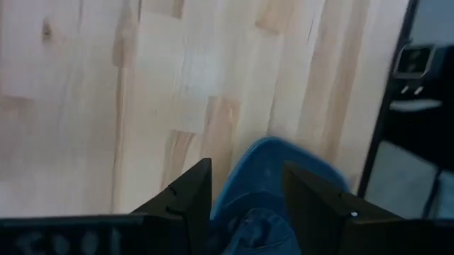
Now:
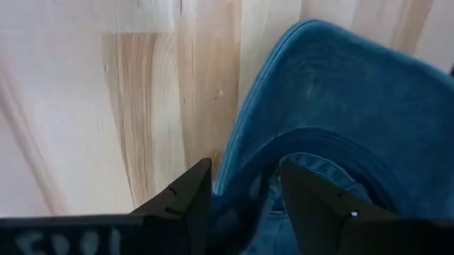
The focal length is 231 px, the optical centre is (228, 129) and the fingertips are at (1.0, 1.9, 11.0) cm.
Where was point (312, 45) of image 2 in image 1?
[270, 149]
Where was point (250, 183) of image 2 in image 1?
[229, 220]
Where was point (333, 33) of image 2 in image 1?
[281, 145]
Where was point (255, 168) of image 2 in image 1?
[233, 212]
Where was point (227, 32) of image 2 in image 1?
[228, 138]
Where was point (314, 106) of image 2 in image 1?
[269, 181]
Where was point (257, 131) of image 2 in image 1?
[236, 188]
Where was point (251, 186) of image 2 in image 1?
[229, 222]
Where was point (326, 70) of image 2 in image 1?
[278, 163]
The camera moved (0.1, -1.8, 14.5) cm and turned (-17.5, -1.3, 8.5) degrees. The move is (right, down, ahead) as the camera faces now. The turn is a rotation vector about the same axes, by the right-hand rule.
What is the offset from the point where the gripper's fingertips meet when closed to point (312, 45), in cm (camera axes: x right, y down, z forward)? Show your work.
In image 1: (270, 149)
Lens distortion: small
Without the rotation = (270, 149) rotated by (17.5, 1.3, -8.5) degrees = (274, 71)
Shift in x = 274 − 312 = -38 px
Pixels from centre = 274 − 228 = 46 px
Depth = (focal length × move right − pixels from centre × move ahead) / shift = (231 × 0.1 − 46 × 14.5) / (-38) = (23.1 − 667) / (-38) = -643.9 / (-38) = 16.9 cm
Right of the camera = (x − centre x) × depth / focal length = (312 − 228) × 16.9 / 231 = 6.1 cm
Down from the camera = (y − centre y) × depth / focal length = (45 − 129) × 16.9 / 231 = -6.1 cm
Offset = (right, down, depth) − fingertips = (6.1, -6.1, 16.9) − (1.0, 1.9, 11.0) = (5.1, -8.0, 5.9) cm
Between the fingers? no
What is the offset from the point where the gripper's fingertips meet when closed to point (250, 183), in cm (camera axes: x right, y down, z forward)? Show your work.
In image 1: (229, 220)
Lens distortion: small
Without the rotation = (229, 220) rotated by (17.5, 1.3, -8.5) degrees = (242, 144)
Shift in y = 144 − 183 = -39 px
Pixels from centre = 144 − 129 = 15 px
Depth = (focal length × move down − pixels from centre × move ahead) / shift = (231 × (-1.8) − 15 × 14.5) / (-39) = (-415.8 − 217.5) / (-39) = -633.3 / (-39) = 16.2 cm
Right of the camera = (x − centre x) × depth / focal length = (250 − 228) × 16.2 / 231 = 1.5 cm
Down from the camera = (y − centre y) × depth / focal length = (183 − 129) × 16.2 / 231 = 3.8 cm
Offset = (right, down, depth) − fingertips = (1.5, 3.8, 16.2) − (1.0, 1.9, 11.0) = (0.5, 1.9, 5.2) cm
Between the fingers? no
